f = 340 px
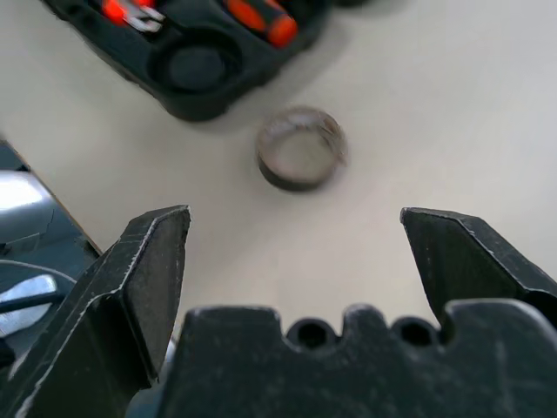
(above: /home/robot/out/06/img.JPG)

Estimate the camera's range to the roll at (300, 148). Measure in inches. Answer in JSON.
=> {"result_in": 8.4}
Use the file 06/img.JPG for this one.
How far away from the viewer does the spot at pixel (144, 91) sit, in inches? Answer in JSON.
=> {"result_in": 9.2}
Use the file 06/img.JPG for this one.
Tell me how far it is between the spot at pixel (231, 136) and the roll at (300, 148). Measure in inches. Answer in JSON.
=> {"result_in": 1.8}
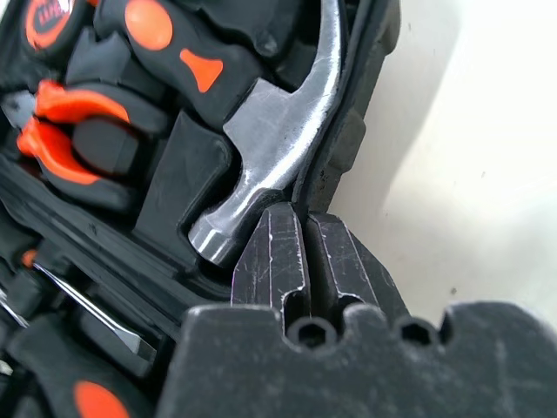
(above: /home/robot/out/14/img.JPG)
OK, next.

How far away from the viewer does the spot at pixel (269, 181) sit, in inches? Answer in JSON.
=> {"result_in": 4.1}
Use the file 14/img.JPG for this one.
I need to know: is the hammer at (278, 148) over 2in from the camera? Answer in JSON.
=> {"result": true}
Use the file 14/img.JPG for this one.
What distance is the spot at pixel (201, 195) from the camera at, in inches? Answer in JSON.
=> {"result_in": 4.9}
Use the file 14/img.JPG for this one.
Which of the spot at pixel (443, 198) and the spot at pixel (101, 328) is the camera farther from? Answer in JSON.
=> {"result": "spot at pixel (101, 328)"}
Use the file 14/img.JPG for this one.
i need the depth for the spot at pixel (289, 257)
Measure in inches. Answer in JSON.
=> {"result_in": 2.7}
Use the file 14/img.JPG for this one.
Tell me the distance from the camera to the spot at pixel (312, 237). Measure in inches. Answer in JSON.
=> {"result_in": 3.4}
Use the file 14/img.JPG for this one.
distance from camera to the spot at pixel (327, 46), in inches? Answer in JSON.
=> {"result_in": 4.1}
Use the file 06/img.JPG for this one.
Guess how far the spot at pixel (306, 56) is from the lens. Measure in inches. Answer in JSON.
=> {"result_in": 9.7}
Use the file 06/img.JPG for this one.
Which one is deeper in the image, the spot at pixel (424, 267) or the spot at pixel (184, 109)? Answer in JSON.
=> {"result": "spot at pixel (184, 109)"}
